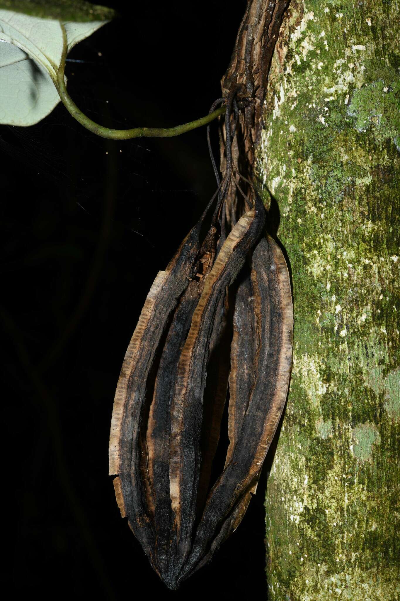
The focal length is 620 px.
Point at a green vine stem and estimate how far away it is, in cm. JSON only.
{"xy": [120, 131], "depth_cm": 16.3}
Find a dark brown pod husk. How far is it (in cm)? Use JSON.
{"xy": [192, 384], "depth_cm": 16.6}
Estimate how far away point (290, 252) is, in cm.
16.9
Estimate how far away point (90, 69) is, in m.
0.215
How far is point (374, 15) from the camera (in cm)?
16.0
